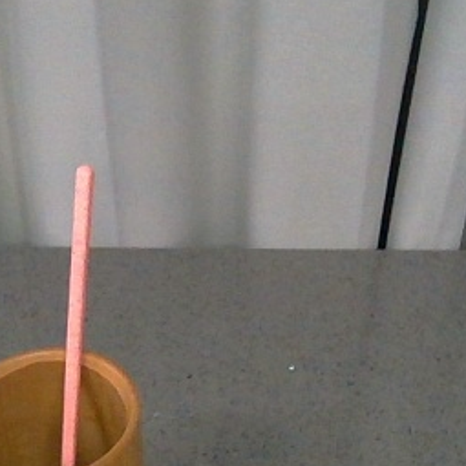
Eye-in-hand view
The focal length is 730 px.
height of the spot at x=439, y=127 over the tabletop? About 11.6 centimetres.
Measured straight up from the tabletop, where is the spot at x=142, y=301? About 0.0 centimetres.
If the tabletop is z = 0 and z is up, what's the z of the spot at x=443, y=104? About 13.7 centimetres.
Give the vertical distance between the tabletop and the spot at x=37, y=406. About 10.3 centimetres.
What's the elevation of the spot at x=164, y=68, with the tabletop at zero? About 16.5 centimetres.
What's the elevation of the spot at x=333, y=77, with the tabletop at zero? About 16.1 centimetres.
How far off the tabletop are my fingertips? About 27.9 centimetres.
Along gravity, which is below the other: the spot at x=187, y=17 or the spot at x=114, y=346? The spot at x=114, y=346.
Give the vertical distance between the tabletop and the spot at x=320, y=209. About 3.9 centimetres.
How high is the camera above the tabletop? About 34.8 centimetres.
